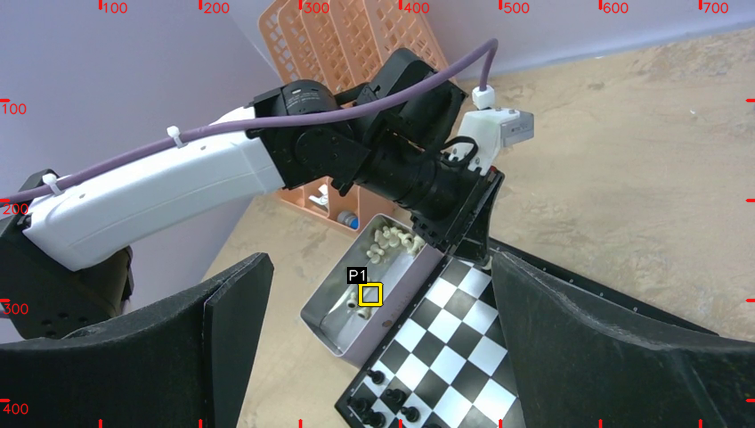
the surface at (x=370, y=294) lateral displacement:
left: 0.020 m
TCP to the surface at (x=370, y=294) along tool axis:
0.185 m
